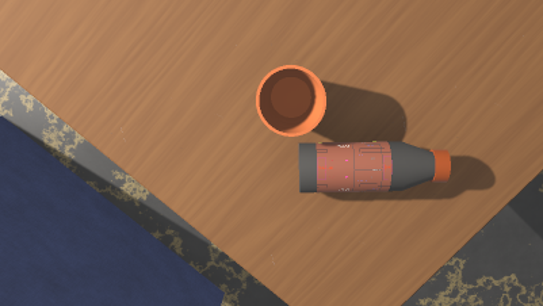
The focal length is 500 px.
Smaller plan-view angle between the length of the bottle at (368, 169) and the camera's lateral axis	1 deg
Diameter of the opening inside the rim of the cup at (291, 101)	52 millimeters
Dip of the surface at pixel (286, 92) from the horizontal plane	0 deg
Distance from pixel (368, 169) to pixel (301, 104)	88 millimeters
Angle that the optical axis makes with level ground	80 deg
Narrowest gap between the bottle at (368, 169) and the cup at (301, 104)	15 millimeters
